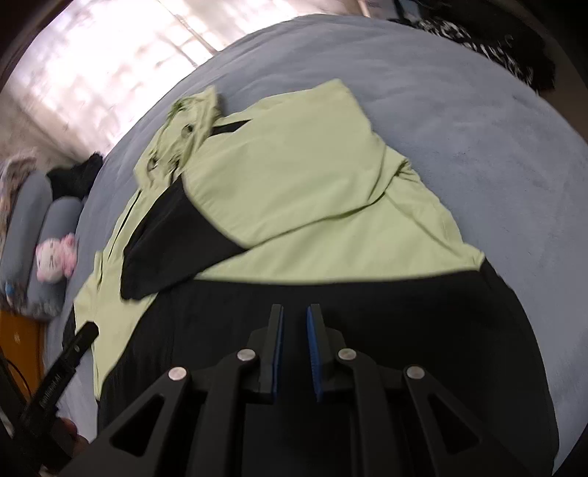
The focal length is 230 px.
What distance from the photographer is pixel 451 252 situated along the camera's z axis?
4.53 inches

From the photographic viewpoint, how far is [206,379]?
6.7cm

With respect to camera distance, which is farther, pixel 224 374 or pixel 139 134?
pixel 139 134

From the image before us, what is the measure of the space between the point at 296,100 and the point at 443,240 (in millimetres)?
271

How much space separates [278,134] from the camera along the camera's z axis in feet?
0.817

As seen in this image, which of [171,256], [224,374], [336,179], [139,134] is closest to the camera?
[224,374]

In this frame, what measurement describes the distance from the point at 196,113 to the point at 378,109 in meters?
0.345

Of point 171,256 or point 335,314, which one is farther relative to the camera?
point 171,256

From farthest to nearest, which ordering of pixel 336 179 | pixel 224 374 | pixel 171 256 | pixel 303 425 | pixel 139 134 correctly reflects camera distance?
pixel 139 134 → pixel 171 256 → pixel 336 179 → pixel 303 425 → pixel 224 374

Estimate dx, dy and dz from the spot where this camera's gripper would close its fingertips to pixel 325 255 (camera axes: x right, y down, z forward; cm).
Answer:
(2.1, -3.5, 3.0)

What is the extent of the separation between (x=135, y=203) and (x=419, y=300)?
45.4cm

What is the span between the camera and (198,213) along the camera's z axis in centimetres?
24.2

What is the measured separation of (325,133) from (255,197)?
101 mm

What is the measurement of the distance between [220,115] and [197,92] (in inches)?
12.28

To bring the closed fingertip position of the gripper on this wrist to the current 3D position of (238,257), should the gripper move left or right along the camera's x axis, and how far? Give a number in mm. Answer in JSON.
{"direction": "left", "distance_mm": 50}

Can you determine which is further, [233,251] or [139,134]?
[139,134]

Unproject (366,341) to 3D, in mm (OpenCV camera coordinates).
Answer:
(43, 52, 121)

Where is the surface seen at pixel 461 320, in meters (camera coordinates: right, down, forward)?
(0.094, 0.039, 0.098)

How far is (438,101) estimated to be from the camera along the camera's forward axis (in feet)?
0.581

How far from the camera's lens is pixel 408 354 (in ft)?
0.347

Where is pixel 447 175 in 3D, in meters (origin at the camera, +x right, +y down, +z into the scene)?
(0.126, -0.064, 0.147)

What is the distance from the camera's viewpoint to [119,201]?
0.439 meters

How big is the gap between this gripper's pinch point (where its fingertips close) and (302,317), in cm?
1.8

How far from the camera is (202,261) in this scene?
211 mm

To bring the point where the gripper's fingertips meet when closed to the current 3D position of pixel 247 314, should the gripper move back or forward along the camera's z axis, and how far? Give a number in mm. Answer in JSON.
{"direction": "forward", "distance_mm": 35}

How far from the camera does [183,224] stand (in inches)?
9.34

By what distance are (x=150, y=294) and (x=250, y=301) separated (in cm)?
15.4
